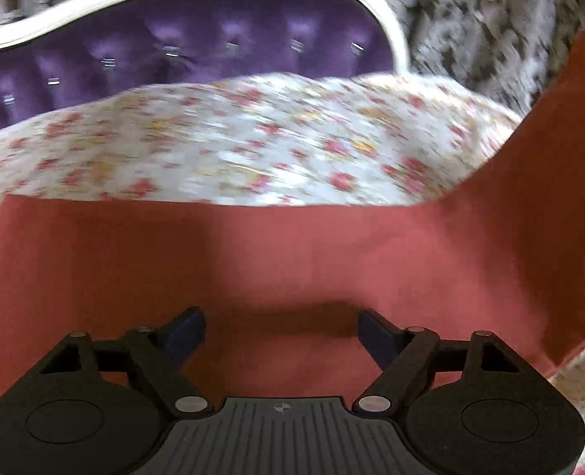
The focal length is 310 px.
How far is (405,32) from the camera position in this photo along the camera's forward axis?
49.0cm

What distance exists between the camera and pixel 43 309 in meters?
0.13

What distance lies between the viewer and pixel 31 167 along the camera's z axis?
0.25m

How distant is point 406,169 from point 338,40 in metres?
0.29

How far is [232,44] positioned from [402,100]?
267mm

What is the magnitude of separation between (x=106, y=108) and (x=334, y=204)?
1.085 ft

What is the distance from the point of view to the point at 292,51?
0.42 metres

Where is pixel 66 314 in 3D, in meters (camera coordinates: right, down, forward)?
(-0.123, 0.042, 0.132)

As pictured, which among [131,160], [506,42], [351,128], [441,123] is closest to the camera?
[131,160]

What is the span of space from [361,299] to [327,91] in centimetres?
33.3

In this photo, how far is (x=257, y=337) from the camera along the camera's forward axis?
156mm

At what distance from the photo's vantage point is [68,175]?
242 millimetres

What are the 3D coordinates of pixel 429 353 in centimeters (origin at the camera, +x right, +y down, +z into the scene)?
(4.0, 3.4, 8.0)

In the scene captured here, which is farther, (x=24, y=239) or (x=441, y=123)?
(x=441, y=123)

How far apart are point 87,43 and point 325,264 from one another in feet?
1.52

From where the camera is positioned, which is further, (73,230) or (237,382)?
(73,230)

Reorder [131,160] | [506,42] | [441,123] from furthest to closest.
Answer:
[506,42], [441,123], [131,160]

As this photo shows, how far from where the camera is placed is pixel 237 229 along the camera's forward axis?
18.3 cm

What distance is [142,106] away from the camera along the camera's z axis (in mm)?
333

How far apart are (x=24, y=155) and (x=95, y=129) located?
0.337 ft

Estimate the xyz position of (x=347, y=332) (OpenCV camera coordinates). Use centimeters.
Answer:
(3.1, 5.3, 16.6)

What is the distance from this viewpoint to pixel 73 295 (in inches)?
5.49
